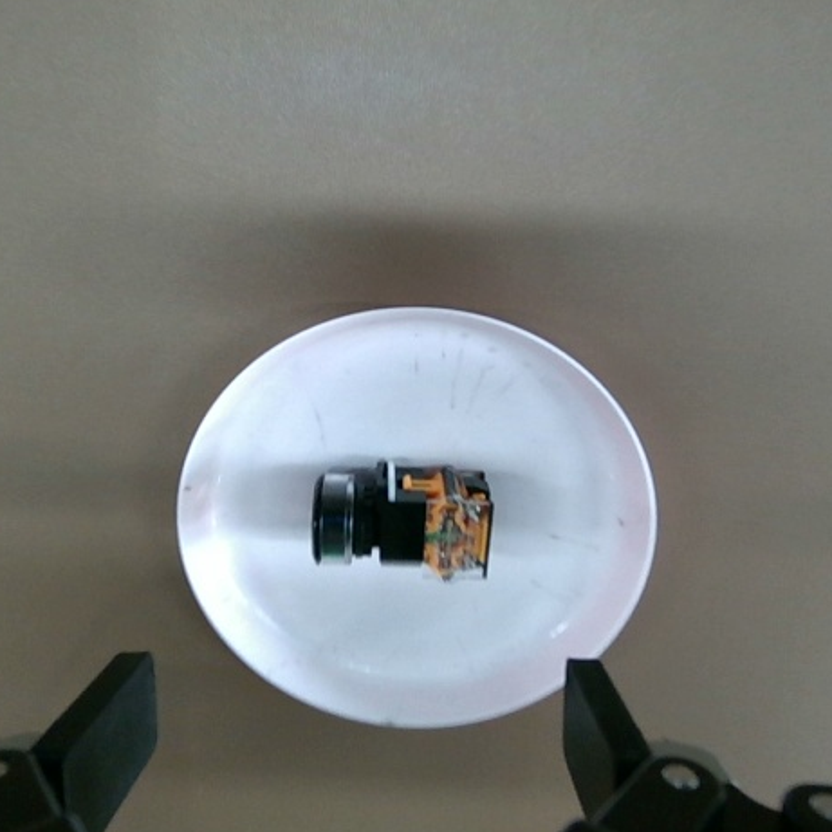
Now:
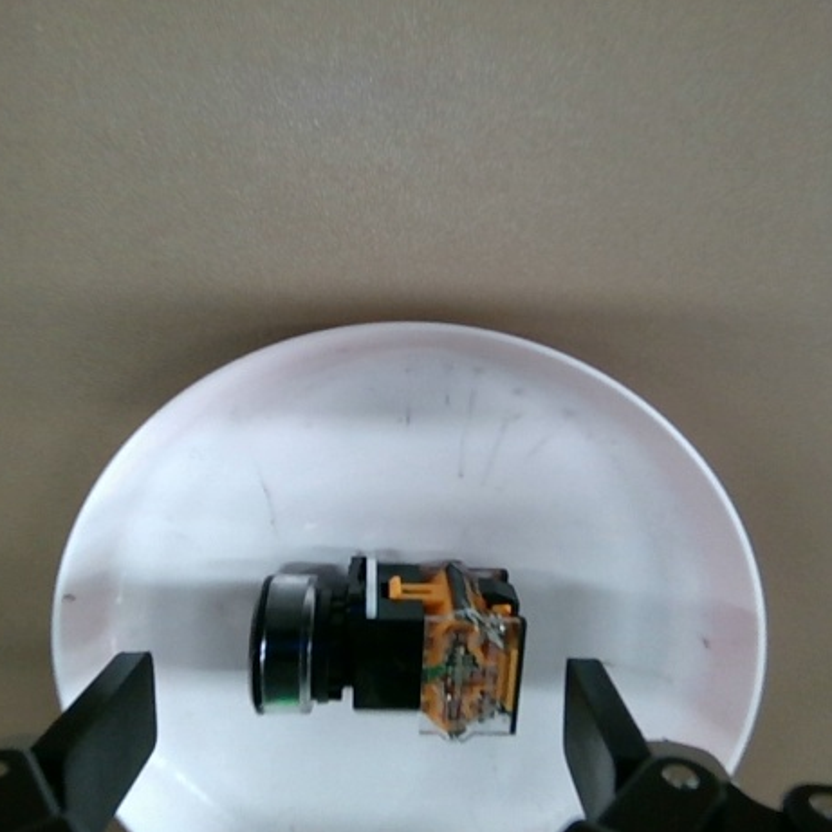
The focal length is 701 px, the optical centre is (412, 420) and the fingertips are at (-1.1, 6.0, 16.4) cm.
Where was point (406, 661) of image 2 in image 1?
[414, 529]
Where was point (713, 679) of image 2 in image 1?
[624, 547]
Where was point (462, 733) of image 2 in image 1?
[451, 578]
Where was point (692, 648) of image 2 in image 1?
[611, 526]
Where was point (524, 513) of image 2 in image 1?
[495, 432]
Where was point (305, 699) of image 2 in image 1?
[348, 555]
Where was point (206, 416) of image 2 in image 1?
[277, 367]
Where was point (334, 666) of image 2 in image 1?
[367, 533]
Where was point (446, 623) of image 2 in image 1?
[441, 504]
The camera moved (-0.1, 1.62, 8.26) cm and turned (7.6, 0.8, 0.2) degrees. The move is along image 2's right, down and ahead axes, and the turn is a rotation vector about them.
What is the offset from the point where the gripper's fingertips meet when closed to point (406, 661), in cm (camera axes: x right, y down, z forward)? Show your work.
Same point in image 1: (414, 529)
Lens distortion: small
Corrected for the turn = (414, 529) rotated by (-7.6, -0.8, -0.2) degrees = (405, 627)
Disparity in y = 627 − 661 = -34 px
Pixels from centre = 627 − 420 = 207 px
Depth = (focal length × move down − pixels from centre × move ahead) ÷ disparity = (701 × 1.62 − 207 × 8.26) ÷ (-34) = (1135.62 − 1709.82) ÷ (-34) = -574.2 ÷ (-34) = 16.9 cm
Right of the camera = (x − centre x) × depth ÷ focal length = (406 − 412) × 16.9 ÷ 701 = -0.1 cm
Down from the camera = (y − centre y) × depth ÷ focal length = (661 − 420) × 16.9 ÷ 701 = 5.8 cm
Offset = (right, down, depth) − fingertips = (-0.1, 5.8, 16.9) − (-1.1, 6.0, 16.4) = (1.0, -0.2, 0.5) cm
If I closed now, would that point be between the fingertips? yes
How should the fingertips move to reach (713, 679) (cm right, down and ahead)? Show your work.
Same point in image 1: (624, 547)
Lens distortion: small
Corrected for the turn = (624, 547) rotated by (-7.6, -0.8, -0.2) degrees = (621, 644)
Disparity in x = 621 − 713 = -92 px
Pixels from centre = 621 − 412 = 209 px
Depth = (focal length × move right − pixels from centre × move ahead) ÷ disparity = (701 × (-0.1) − 209 × 8.26) ÷ (-92) = (-70.1 − 1726.34) ÷ (-92) = -1796.44 ÷ (-92) = 19.5 cm
Right of the camera = (x − centre x) × depth ÷ focal length = (713 − 412) × 19.5 ÷ 701 = 8.4 cm
Down from the camera = (y − centre y) × depth ÷ focal length = (679 − 420) × 19.5 ÷ 701 = 7.2 cm
Offset = (right, down, depth) − fingertips = (8.4, 7.2, 19.5) − (-1.1, 6.0, 16.4) = (9.5, 1.2, 3.1) cm
If I closed now, would that point be between the fingertips? no
